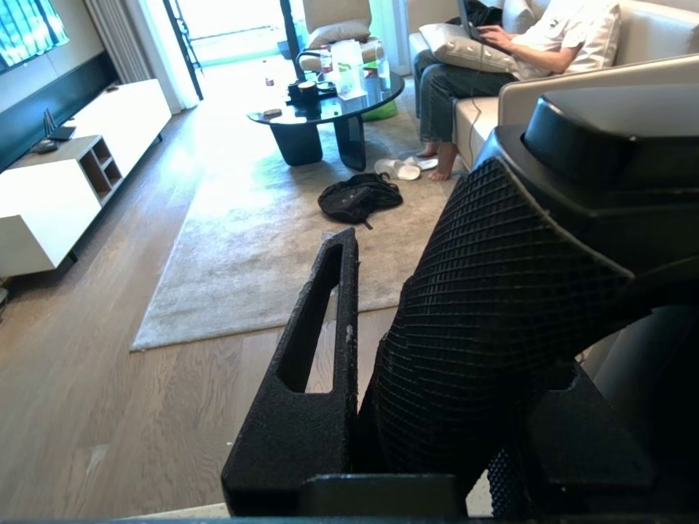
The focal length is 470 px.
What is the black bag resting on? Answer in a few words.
The light grey rug
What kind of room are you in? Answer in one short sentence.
I am in a living room.
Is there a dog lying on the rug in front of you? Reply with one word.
No
Please verify whether the lens is less than 1.8 m from the big grey rug at pixel 263,240.
no
